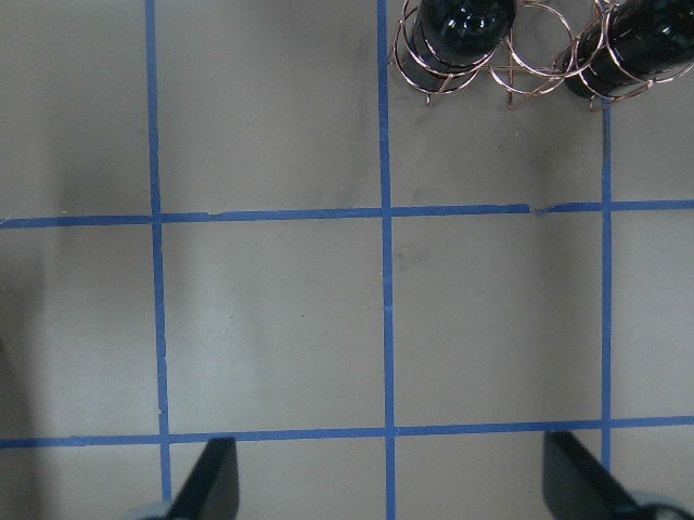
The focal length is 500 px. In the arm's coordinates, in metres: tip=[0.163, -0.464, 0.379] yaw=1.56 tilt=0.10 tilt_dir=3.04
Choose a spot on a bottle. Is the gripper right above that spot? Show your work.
Bottle: pixel (648, 31)
Where the gripper would land: (359, 316)
Offset right in the image ≈ 0.220 m
Offset up in the image ≈ 0.230 m
Image right, in the arm's axes = (cos(yaw), sin(yaw)) = (cos(1.56), sin(1.56)) = (0.011, 1.000)
Image up, in the arm's axes = (-sin(yaw), cos(yaw)) = (-1.000, 0.011)
Move = offset right * image right + offset up * image up = 0.220 * (0.011, 1.000) + 0.230 * (-1.000, 0.011) = (-0.228, 0.223) m
Target = tip + move = (0.163, -0.464) + (-0.228, 0.223) = (-0.065, -0.241) m
Distance to move = sqrt((-0.228)^2 + 0.223^2) = 0.319 m
Lined up (within 0.02 m)? 0.319 >= 0.02, so no
